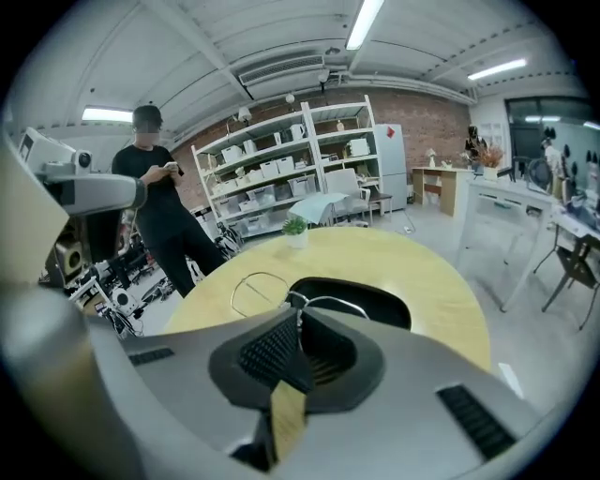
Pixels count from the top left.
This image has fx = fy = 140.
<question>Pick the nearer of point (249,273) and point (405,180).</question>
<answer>point (249,273)</answer>
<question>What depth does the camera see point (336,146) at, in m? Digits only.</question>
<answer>2.3</answer>
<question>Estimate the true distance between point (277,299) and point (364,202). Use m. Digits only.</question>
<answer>1.8</answer>
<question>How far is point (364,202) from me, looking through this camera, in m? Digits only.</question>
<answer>1.7</answer>
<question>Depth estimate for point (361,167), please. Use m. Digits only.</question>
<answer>2.2</answer>
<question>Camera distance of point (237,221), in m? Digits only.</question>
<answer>2.4</answer>
